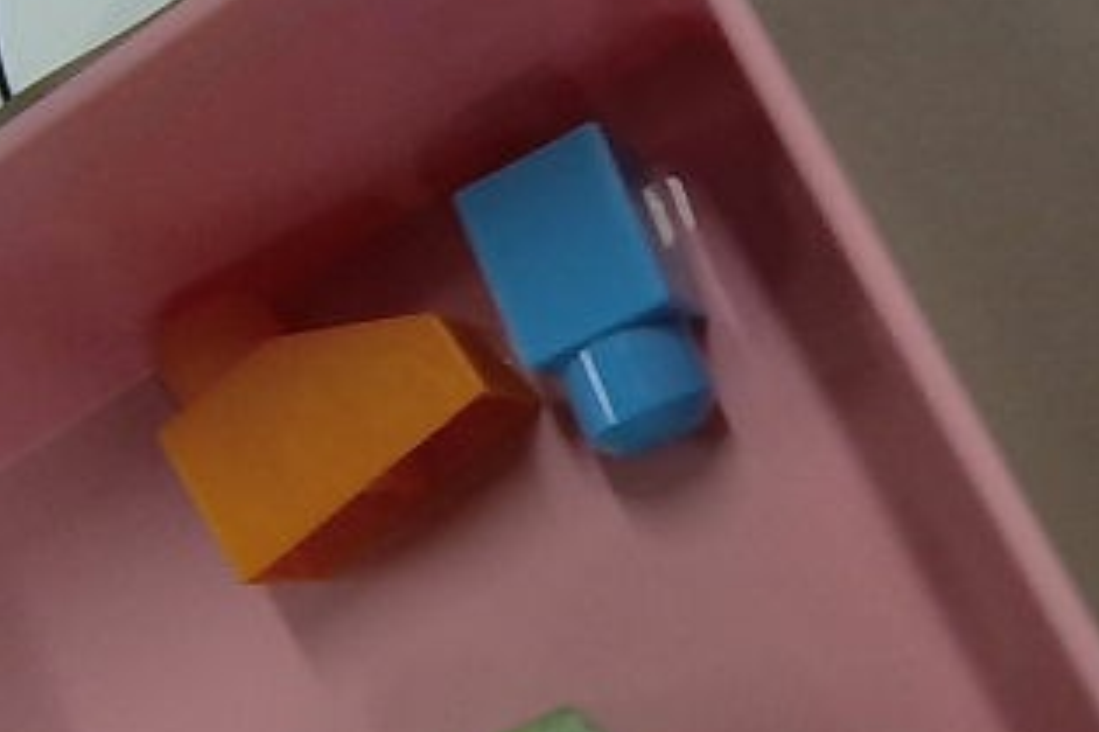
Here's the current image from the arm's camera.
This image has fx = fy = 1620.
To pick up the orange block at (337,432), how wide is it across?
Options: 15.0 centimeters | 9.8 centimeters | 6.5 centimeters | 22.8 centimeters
6.5 centimeters
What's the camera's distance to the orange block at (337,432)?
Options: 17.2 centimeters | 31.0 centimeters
31.0 centimeters
